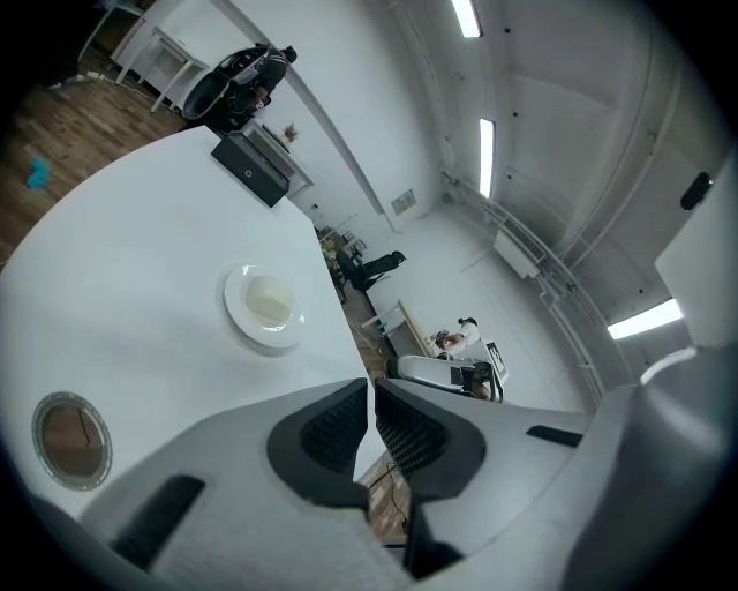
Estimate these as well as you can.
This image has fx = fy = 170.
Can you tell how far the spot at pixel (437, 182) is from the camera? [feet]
10.8 feet
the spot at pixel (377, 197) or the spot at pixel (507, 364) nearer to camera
the spot at pixel (507, 364)
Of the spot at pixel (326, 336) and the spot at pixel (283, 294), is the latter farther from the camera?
no
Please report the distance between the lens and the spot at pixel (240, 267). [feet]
0.8 feet
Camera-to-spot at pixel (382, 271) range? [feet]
7.9 feet
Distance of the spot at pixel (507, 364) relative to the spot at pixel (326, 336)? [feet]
10.8 feet
